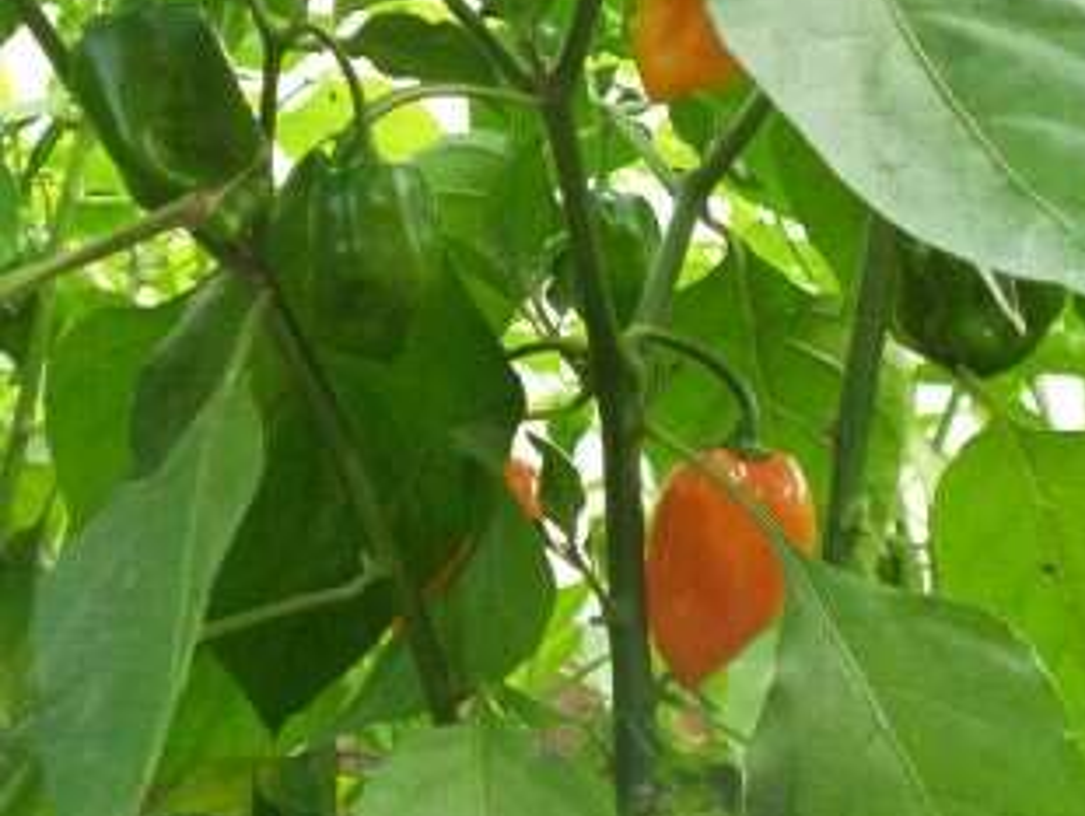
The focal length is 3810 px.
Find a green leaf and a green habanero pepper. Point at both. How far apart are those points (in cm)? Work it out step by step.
Green leaf: pixel (953, 50), depth ≈ 61.9 cm
Green habanero pepper: pixel (173, 110), depth ≈ 71.4 cm
Gap in the image plane ≈ 13.9 cm
Depth gap = 71.4 - 61.9 = 9.5 cm
Total distance = sqrt(gap in the image plane^2 + depth gap^2) = sqrt(13.9^2 + 9.5^2) = 16.8 cm
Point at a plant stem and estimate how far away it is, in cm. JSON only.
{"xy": [621, 534], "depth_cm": 75.6}
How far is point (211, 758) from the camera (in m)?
0.842
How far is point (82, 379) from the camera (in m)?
0.796
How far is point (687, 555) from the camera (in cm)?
78.9
